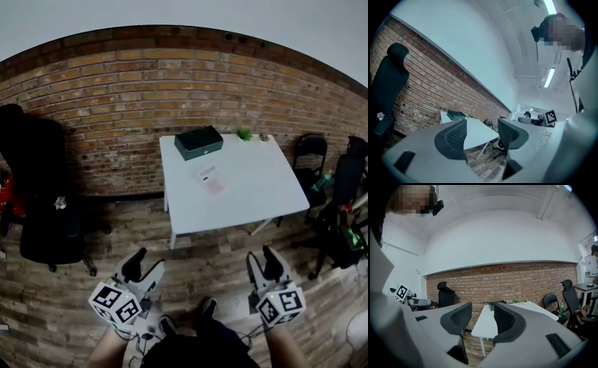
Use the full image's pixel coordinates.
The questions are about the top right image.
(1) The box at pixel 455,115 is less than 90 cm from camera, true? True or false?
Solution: True.
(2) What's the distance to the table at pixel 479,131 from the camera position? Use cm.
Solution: 67.0 cm.
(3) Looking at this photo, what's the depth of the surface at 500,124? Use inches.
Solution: 3.3 in.
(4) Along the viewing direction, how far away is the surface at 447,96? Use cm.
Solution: 72.0 cm.
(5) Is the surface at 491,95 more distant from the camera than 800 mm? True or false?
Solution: True.
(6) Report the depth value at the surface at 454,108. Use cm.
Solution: 80.9 cm.
